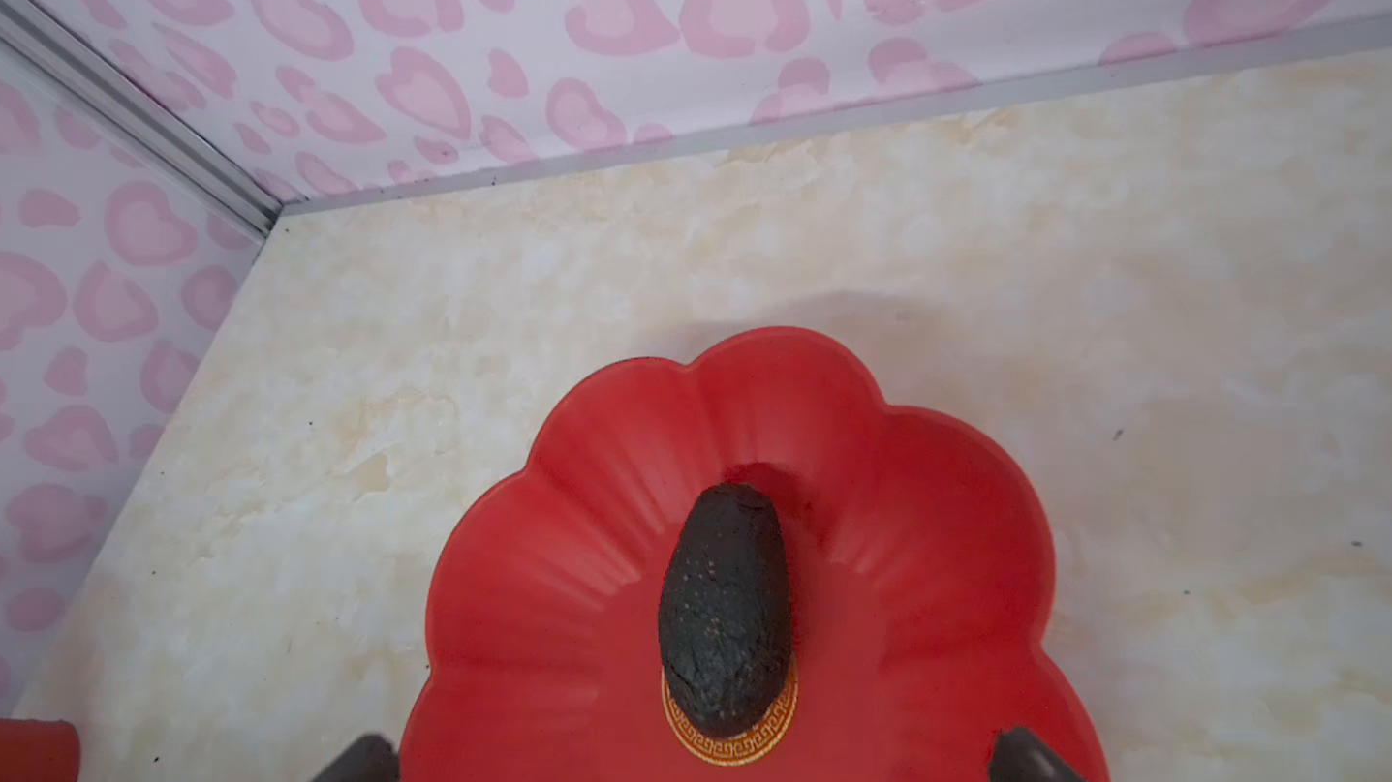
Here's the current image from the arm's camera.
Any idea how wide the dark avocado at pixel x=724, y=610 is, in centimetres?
Roughly 5.0 cm.
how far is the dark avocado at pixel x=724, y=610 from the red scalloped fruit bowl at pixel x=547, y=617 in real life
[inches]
Roughly 4.0 in.
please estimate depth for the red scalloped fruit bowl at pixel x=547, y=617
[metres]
Roughly 0.296 m.
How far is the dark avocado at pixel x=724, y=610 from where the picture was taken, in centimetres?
Roughly 23.4 cm.
